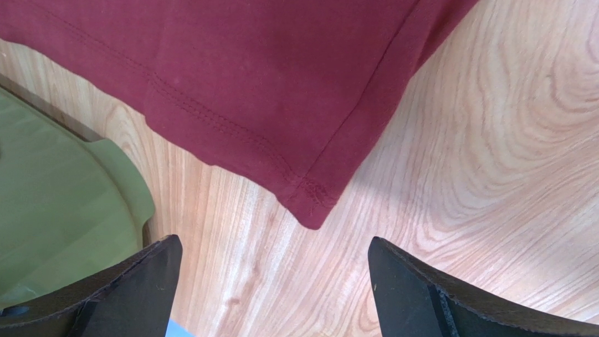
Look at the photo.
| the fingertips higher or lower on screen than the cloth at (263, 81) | lower |
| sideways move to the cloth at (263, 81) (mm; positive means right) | -6 |
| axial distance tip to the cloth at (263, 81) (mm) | 71 |
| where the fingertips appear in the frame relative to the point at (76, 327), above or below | above |
